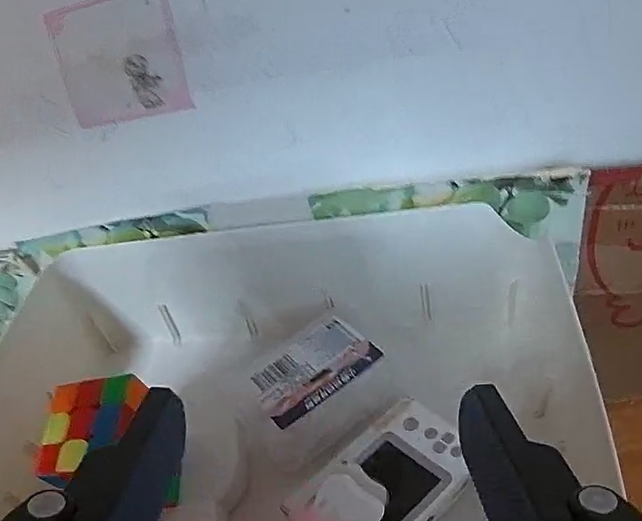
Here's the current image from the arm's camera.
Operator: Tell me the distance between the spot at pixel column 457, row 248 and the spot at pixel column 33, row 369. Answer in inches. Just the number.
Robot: 10.6
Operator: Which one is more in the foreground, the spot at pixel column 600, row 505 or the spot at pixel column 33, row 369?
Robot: spot at pixel column 600, row 505
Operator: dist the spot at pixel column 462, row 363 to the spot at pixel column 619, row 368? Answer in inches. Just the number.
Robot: 3.8
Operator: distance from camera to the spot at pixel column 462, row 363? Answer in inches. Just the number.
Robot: 12.2
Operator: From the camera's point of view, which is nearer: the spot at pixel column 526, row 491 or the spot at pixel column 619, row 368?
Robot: spot at pixel column 526, row 491
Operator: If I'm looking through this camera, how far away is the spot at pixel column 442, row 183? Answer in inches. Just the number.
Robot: 10.9
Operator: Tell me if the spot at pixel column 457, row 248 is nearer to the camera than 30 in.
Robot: yes
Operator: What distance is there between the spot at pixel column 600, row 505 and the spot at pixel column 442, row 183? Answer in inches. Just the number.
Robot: 8.8
